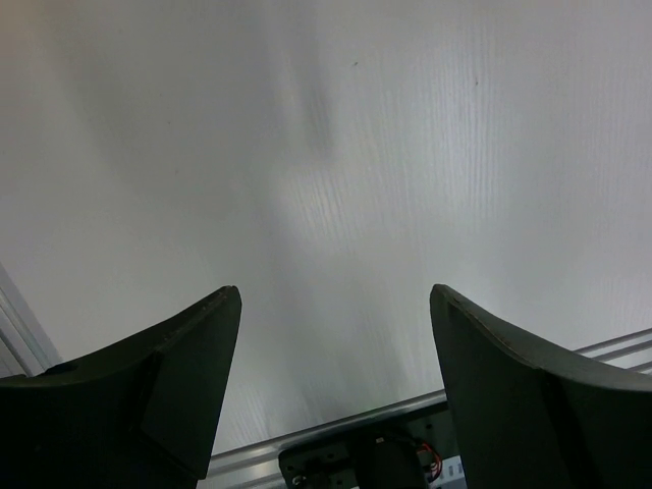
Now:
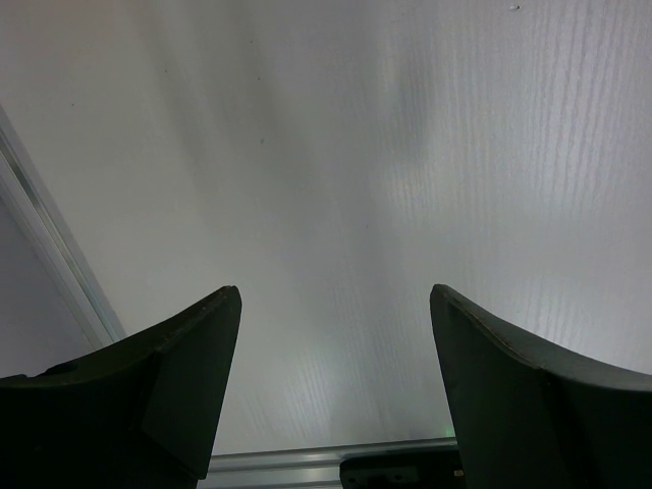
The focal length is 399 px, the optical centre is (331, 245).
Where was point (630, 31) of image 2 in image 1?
[434, 80]
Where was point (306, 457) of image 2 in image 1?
[247, 455]
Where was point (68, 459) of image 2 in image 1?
on the gripper
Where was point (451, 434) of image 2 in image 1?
[372, 407]
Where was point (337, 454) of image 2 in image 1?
[275, 446]
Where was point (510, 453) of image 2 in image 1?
on the gripper
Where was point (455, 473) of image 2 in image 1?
[377, 440]
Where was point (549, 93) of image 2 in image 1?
[390, 123]
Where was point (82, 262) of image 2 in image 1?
[15, 296]
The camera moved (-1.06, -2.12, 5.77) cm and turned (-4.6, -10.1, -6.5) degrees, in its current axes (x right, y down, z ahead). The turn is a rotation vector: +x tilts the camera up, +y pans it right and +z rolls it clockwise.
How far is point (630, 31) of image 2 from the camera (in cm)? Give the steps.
Match in image 1: (434, 80)
Lens distortion: small
Without the rotation = (434, 80) rotated by (4.6, 10.1, 6.5) degrees = (542, 46)
Shift in x = 542 - 630 = -88 px
Pixels from centre = 542 - 331 = 211 px
Depth = (focal length * move right - pixels from centre * move ahead) / shift = (399 * (-1.06) - 211 * 5.77) / (-88) = (-422.94 - 1217.47) / (-88) = -1640.41 / (-88) = 18.6 cm
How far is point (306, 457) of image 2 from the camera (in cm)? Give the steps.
Match in image 1: (247, 455)
Lens distortion: small
Without the rotation = (247, 455) rotated by (4.6, 10.1, 6.5) degrees = (300, 405)
Shift in y = 405 - 457 = -52 px
Pixels from centre = 405 - 245 = 160 px
Depth = (focal length * move down - pixels from centre * move ahead) / shift = (399 * (-2.12) - 160 * 5.77) / (-52) = (-845.88 - 923.2) / (-52) = -1769.08 / (-52) = 34.0 cm
